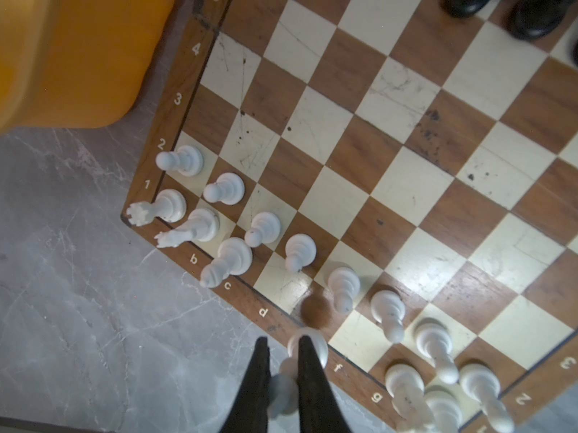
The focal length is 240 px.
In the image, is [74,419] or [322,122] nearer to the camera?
[322,122]

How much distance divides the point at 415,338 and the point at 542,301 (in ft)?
0.179

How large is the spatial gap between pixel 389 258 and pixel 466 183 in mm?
45

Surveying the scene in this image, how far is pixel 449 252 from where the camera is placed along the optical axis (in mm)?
114

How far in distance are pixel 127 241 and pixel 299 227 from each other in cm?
13.5

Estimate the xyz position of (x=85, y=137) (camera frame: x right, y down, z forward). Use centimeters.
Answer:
(-14.5, -5.3, 16.9)

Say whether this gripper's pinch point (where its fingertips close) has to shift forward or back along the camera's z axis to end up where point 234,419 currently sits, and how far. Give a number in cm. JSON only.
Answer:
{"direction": "back", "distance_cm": 3.5}

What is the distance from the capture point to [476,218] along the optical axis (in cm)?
10.9

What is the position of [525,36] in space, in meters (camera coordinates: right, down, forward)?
(0.088, -0.063, 0.091)

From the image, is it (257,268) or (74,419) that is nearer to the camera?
(257,268)

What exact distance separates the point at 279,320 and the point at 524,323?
0.381ft

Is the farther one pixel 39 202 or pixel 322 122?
pixel 39 202

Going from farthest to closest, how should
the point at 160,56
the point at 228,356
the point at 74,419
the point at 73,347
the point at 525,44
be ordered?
the point at 74,419
the point at 73,347
the point at 228,356
the point at 160,56
the point at 525,44

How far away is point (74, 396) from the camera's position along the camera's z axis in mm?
232

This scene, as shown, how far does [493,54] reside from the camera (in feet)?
0.315

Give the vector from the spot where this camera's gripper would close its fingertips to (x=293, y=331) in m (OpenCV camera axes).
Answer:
(0.005, 0.012, 0.046)

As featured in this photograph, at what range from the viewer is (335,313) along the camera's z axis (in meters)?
0.132

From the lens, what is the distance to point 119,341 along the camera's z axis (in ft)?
0.661

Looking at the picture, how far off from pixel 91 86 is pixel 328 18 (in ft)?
0.382

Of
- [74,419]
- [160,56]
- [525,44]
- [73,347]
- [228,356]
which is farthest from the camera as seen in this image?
[74,419]

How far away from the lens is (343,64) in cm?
10.9

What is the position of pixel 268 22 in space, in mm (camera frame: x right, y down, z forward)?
(-10, -85, 112)

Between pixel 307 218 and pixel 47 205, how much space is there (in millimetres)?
214

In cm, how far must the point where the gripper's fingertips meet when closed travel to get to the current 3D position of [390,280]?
6.2

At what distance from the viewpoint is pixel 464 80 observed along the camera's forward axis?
0.328ft

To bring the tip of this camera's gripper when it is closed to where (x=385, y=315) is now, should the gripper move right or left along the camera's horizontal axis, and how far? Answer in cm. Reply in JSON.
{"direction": "right", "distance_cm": 4.6}

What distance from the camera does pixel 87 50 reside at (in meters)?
0.105
